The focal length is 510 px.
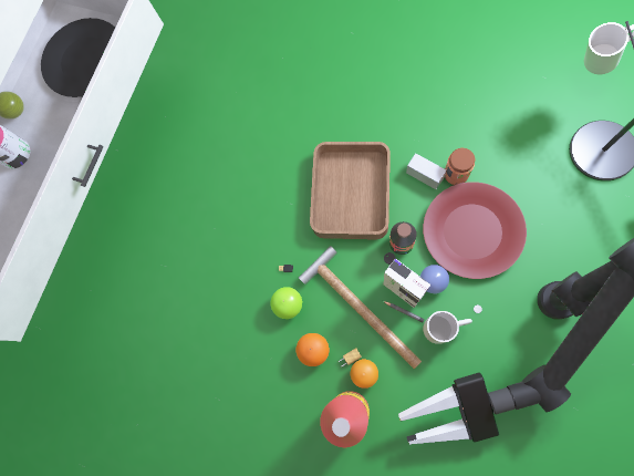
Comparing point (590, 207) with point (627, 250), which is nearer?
point (627, 250)

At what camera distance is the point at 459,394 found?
1.030 meters

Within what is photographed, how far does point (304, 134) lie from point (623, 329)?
88.3 centimetres

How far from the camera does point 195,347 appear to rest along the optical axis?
4.083 ft

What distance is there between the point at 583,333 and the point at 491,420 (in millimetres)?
262

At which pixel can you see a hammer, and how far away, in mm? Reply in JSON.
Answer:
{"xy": [356, 304], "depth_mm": 1199}

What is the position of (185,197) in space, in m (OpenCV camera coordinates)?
(-0.348, -0.107, 1.342)

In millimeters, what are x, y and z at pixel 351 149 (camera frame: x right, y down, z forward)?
(87, -224, 1302)

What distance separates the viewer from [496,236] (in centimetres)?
122.2

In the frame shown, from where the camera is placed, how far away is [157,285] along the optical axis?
1294mm

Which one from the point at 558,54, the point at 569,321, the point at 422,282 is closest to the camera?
the point at 422,282

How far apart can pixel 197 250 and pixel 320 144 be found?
41.3 centimetres

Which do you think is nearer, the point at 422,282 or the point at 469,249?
the point at 422,282

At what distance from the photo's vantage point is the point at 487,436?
1068 millimetres

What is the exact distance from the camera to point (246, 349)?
1.229 m

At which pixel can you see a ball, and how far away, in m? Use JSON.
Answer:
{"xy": [435, 278], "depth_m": 1.152}

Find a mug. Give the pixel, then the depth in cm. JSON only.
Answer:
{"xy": [443, 327], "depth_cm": 118.6}

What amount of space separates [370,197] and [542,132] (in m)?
0.457

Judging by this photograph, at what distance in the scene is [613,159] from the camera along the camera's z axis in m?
1.223

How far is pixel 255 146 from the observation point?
4.444 feet
